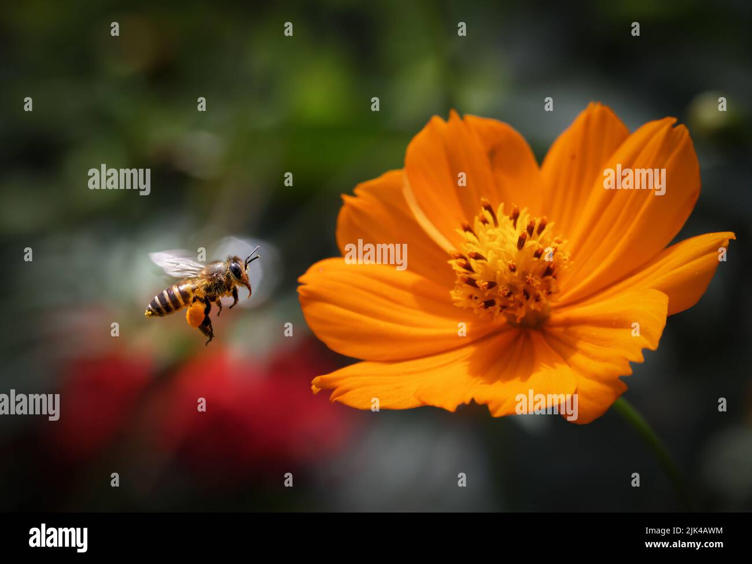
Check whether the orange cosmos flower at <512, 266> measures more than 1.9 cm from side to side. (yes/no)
yes
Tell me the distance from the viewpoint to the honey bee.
roughly 14.1 cm
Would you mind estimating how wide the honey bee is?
roughly 1.1 cm
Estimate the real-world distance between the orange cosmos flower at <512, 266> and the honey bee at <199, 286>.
roughly 3.7 cm
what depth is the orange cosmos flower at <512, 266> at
roughly 12.9 cm
